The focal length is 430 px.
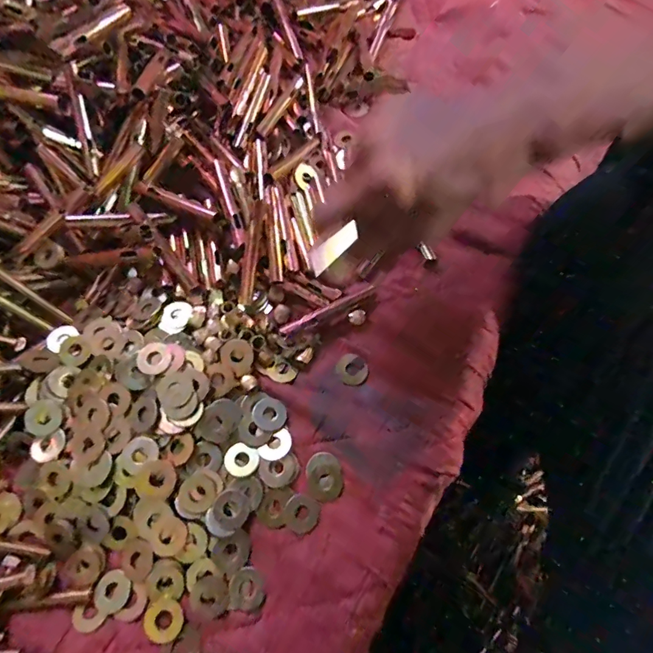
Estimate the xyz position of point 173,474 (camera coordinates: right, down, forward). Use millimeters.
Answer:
(-105, 103, 298)

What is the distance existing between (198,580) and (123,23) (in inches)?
17.45

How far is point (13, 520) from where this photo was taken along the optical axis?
0.990ft

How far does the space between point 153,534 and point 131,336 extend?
14.5 cm

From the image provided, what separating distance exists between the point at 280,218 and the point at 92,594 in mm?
300

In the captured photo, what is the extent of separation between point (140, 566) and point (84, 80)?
36.6 centimetres

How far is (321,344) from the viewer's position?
34.3cm

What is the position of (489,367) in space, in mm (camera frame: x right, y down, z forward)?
(132, 33, 347)

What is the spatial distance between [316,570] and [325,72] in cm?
45.5

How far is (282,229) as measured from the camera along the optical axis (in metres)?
0.36

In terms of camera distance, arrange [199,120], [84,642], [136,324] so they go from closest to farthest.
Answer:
[84,642] < [136,324] < [199,120]

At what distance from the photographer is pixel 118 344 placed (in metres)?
0.34

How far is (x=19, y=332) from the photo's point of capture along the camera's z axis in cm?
35.6

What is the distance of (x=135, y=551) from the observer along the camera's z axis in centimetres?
29.0

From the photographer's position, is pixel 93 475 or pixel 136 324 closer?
pixel 93 475

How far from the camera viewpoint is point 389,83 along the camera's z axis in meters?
0.44

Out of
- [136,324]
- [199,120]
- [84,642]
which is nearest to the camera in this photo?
[84,642]

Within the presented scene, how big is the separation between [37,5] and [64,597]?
0.45m

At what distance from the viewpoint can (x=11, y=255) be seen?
357 millimetres

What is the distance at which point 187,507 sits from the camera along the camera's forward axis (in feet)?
0.97

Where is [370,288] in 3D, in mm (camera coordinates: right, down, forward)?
(37, -31, 352)

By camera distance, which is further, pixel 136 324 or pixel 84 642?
pixel 136 324
